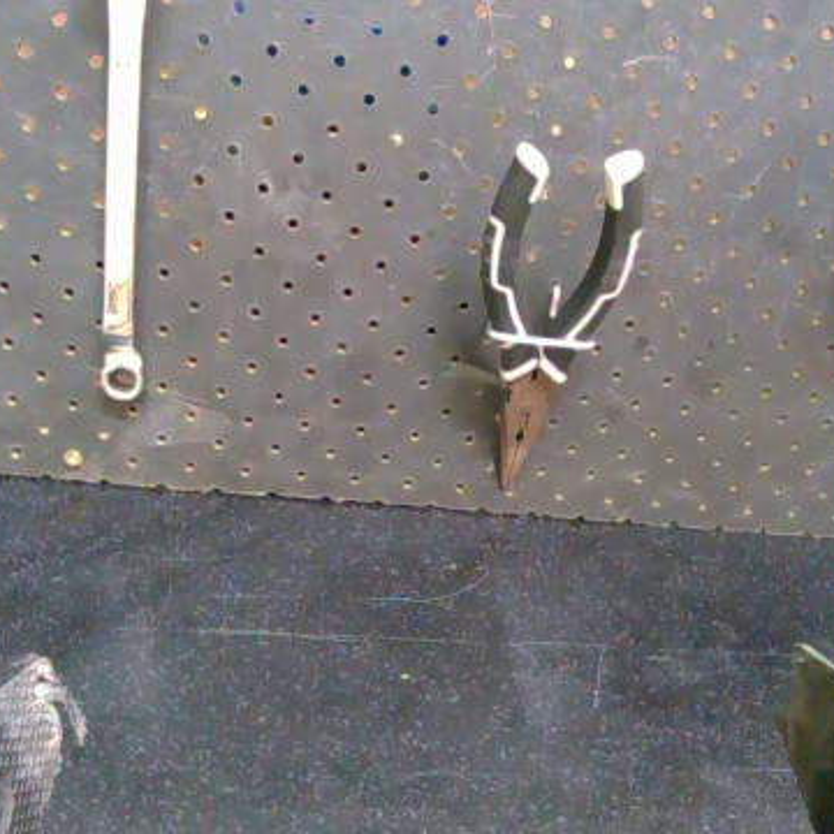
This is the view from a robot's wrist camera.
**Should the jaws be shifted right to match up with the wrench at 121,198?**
No

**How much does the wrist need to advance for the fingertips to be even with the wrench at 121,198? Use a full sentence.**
Measured along the approach axis, the fingertips are short of the wrench at 121,198 by 0.24 m.

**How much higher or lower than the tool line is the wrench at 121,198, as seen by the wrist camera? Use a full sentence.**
Aligning the fingers with the wrench at 121,198, as seen in the wrist camera, takes a vertical move of 0.02 m up.

